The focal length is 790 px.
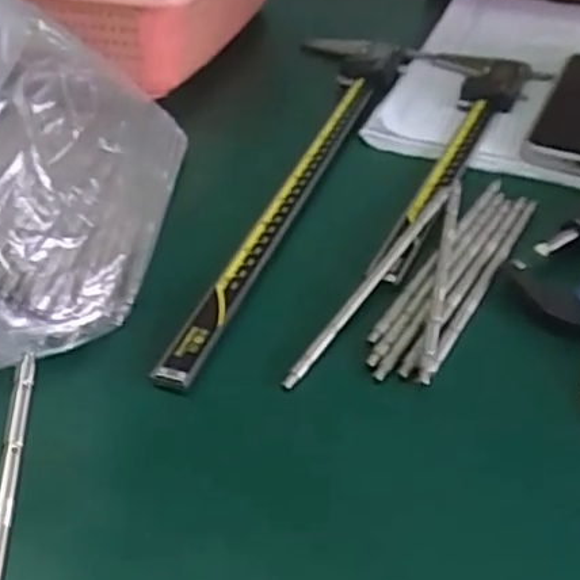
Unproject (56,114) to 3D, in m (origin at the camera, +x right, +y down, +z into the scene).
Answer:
(-0.089, -0.067, 0.299)

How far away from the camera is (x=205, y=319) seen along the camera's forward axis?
34.2 centimetres

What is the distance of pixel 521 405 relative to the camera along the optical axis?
1.062 feet

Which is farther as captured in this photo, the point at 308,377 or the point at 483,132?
the point at 483,132

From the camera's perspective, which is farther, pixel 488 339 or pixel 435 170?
pixel 435 170

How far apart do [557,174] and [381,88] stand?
0.142 meters

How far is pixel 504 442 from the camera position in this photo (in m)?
0.314

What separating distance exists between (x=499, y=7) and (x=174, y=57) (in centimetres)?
29.9

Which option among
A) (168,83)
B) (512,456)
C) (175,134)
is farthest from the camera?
(168,83)

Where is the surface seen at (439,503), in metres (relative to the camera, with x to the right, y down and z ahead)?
(0.058, 0.082, 0.307)

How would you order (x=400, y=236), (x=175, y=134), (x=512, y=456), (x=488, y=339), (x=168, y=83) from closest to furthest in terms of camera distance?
1. (x=512, y=456)
2. (x=488, y=339)
3. (x=400, y=236)
4. (x=175, y=134)
5. (x=168, y=83)

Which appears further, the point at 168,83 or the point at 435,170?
the point at 168,83

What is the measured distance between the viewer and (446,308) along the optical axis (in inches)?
13.98

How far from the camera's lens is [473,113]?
1.649 feet

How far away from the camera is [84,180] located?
1.016 ft

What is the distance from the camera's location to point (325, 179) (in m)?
0.454

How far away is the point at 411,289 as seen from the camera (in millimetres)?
368

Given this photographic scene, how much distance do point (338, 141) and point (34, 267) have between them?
22.7 cm

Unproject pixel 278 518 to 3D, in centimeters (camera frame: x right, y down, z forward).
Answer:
(-0.5, 8.9, 30.9)

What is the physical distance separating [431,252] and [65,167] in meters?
0.180

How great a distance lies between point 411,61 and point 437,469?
339 millimetres

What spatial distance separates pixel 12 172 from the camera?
11.32 inches

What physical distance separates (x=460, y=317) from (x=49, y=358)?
17.6 centimetres
